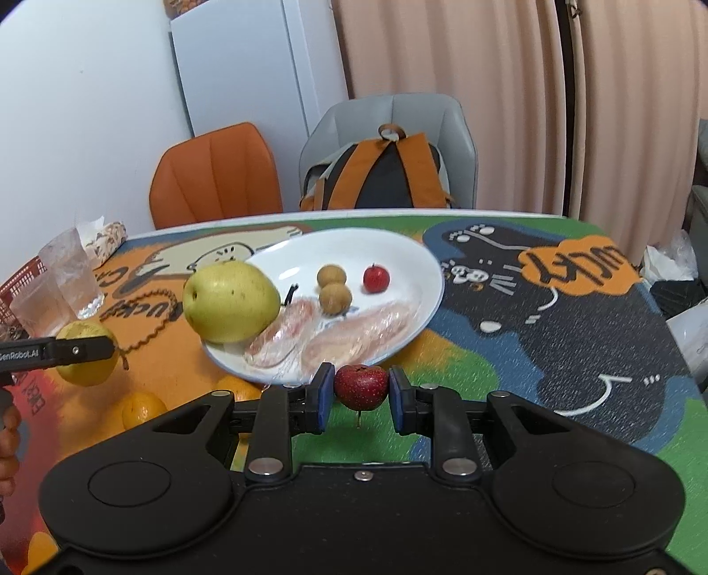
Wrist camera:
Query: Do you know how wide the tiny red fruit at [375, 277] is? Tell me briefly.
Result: roughly 25mm
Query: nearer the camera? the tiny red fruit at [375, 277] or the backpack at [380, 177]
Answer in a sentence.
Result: The tiny red fruit is closer.
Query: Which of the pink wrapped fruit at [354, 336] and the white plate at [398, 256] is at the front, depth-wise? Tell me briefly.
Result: The pink wrapped fruit, it seems.
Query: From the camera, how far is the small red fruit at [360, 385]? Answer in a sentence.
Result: The camera is 123mm from the small red fruit at [360, 385].
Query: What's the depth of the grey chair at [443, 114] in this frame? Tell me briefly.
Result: 706mm from the camera.
